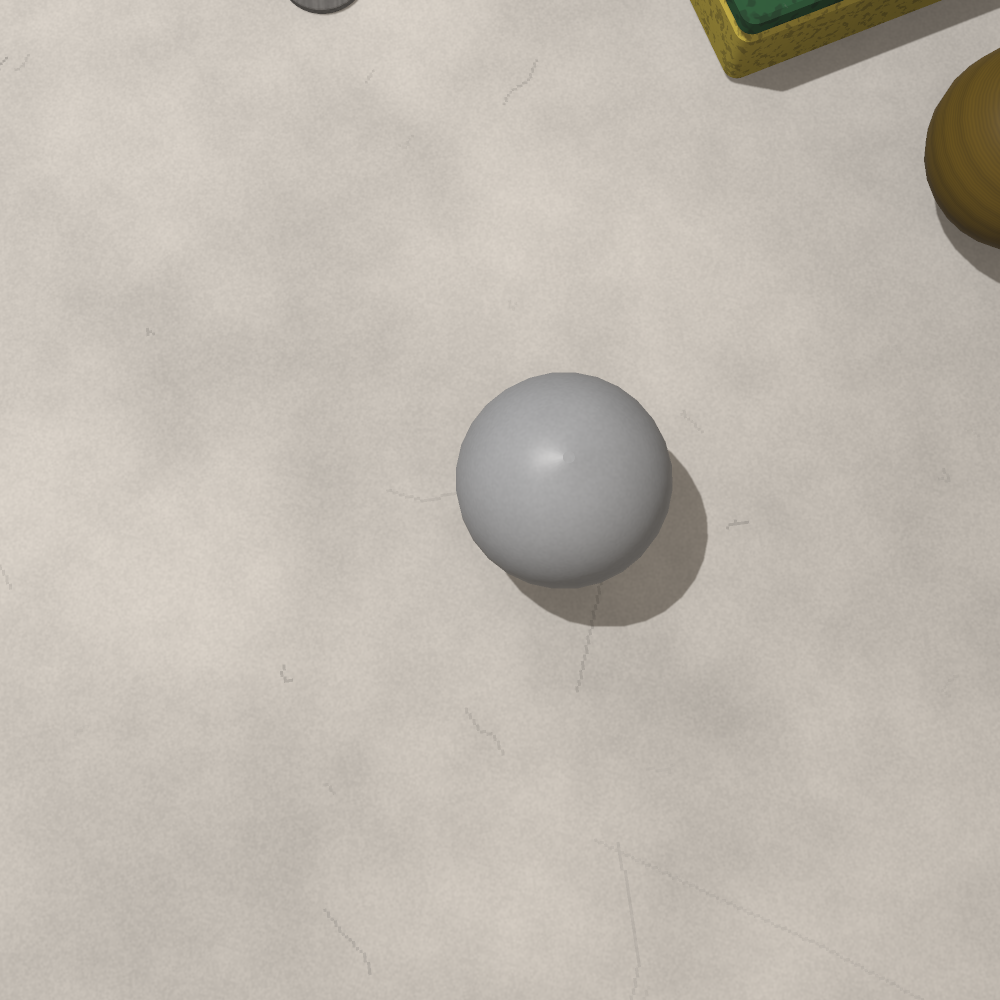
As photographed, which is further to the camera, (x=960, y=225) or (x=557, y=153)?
(x=557, y=153)

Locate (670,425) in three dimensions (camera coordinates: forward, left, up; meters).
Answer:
(0.282, -0.037, 0.016)

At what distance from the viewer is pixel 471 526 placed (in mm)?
251

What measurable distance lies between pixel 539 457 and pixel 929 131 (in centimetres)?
11.3

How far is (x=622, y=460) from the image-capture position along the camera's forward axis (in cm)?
23.9

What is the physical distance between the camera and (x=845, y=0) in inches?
11.02

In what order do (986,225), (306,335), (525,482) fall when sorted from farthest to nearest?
1. (306,335)
2. (986,225)
3. (525,482)

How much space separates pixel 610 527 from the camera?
240 millimetres

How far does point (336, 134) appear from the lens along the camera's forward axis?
11.59 inches

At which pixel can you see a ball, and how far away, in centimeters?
[564, 480], 23.6 centimeters

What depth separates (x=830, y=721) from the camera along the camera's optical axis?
0.886ft

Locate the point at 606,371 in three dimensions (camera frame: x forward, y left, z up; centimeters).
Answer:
(28.4, -2.3, 2.8)

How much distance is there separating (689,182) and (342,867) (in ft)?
0.546

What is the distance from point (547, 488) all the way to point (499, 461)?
0.43 inches

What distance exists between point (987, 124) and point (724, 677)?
0.122 m

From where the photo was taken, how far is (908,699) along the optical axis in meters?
0.271

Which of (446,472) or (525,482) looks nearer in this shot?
(525,482)

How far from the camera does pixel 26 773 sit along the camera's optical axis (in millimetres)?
269
